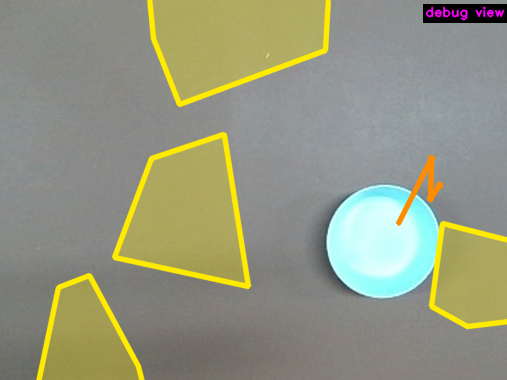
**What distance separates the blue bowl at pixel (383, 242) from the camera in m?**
0.627 m

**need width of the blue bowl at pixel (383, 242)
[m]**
0.126 m

